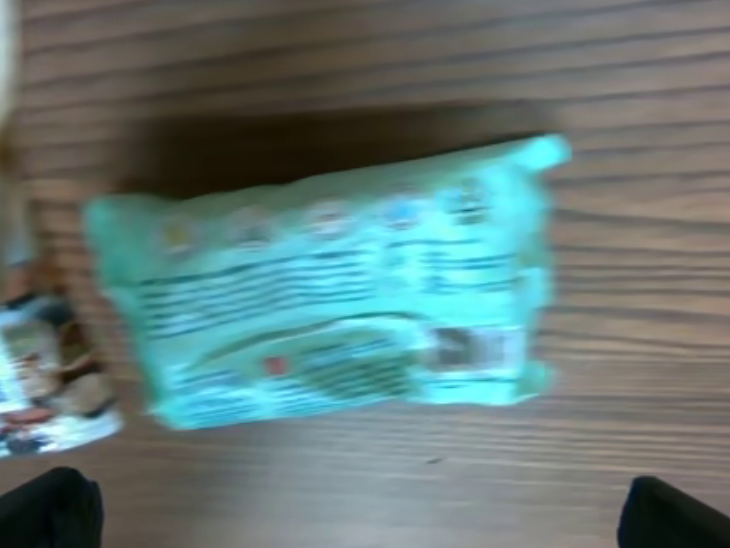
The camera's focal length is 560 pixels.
The green packet within 10 centimetres of the fingers' ends? Return a boolean.
True

